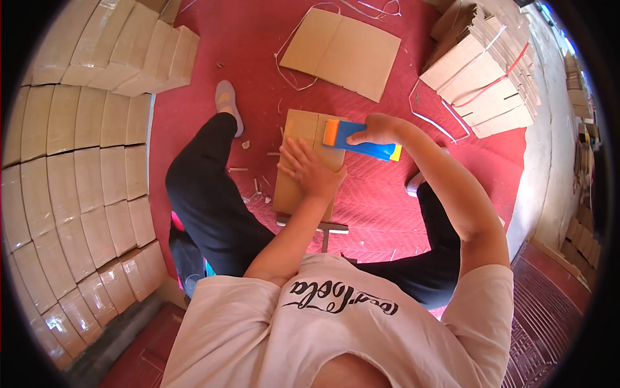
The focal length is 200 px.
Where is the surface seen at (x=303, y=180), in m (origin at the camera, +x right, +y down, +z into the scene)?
(-0.002, -0.027, 0.435)

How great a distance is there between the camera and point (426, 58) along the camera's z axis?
547mm

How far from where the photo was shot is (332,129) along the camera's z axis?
0.395 metres

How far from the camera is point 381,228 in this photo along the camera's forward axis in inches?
28.96

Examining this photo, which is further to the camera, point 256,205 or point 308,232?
point 256,205

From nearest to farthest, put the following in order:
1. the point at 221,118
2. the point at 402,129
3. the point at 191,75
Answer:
the point at 402,129, the point at 221,118, the point at 191,75

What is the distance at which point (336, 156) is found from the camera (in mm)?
442

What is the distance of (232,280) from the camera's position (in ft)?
0.780

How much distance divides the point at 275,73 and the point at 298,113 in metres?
0.345

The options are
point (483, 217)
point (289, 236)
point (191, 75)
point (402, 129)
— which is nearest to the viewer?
point (483, 217)

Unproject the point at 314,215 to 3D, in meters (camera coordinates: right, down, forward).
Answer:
(0.019, 0.044, 0.381)

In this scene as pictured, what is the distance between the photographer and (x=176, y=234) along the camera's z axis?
1.614ft

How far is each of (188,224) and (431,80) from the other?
2.891ft

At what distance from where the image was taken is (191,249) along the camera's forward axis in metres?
0.489

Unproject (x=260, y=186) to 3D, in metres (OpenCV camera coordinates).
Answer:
(-0.167, -0.024, 0.740)

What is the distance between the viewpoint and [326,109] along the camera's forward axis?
2.131ft

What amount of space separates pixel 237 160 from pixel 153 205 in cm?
57.5

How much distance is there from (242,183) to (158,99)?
0.638 metres

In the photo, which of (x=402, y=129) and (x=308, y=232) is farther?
(x=308, y=232)

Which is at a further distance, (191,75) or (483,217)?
(191,75)

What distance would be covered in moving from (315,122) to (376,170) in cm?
36.0

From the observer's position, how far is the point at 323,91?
0.639 m

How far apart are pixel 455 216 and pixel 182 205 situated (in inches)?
17.52
